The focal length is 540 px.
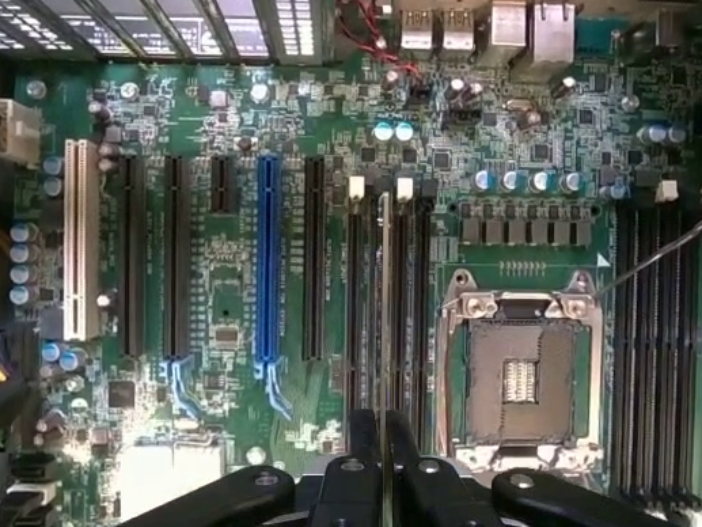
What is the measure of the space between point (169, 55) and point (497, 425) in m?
0.223

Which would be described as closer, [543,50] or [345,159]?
[543,50]

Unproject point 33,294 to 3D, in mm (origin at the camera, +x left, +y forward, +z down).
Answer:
(141, 232, 14)

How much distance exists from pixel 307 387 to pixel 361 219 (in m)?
0.081

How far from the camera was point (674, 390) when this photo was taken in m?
0.251

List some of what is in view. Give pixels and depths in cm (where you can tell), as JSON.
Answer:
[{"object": "processor socket", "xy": [523, 372], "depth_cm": 24.7}, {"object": "ram", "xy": [384, 325]}]

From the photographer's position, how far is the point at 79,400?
23.9 cm

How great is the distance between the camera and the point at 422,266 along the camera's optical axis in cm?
24.2

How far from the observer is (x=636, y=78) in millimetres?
249

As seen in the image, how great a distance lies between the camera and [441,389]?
9.67 inches

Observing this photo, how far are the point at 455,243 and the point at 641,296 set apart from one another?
8.9 cm

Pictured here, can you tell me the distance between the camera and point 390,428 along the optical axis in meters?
0.136

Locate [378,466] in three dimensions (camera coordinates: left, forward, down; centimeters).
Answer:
(-0.6, 11.1, 4.2)

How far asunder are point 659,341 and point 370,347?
0.440ft

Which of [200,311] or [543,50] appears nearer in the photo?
[543,50]

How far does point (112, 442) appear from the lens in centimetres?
24.0

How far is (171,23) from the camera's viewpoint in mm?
201
